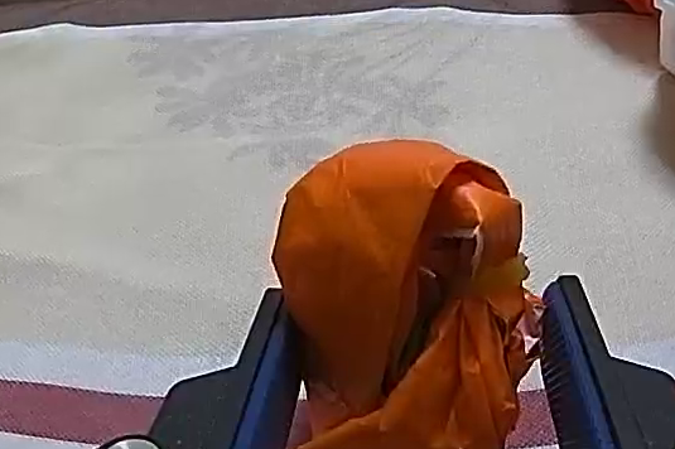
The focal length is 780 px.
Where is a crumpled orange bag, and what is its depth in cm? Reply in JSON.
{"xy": [404, 300], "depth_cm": 10.1}
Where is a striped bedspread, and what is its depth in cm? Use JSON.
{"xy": [32, 80], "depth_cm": 20.7}
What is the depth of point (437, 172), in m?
0.10
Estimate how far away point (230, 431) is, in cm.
8.3
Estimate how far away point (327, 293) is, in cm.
10.3
